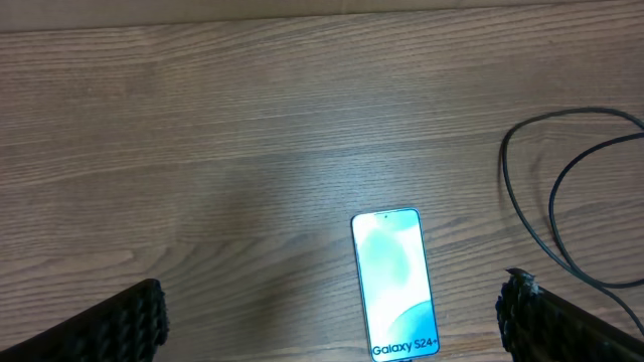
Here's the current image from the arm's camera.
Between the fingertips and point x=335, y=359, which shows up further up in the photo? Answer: the fingertips
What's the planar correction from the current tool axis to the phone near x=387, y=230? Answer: right 0.071m, down 0.133m
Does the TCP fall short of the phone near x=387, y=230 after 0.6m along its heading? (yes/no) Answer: no
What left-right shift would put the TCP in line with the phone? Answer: right 0.071m
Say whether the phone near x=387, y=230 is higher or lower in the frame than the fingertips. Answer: higher
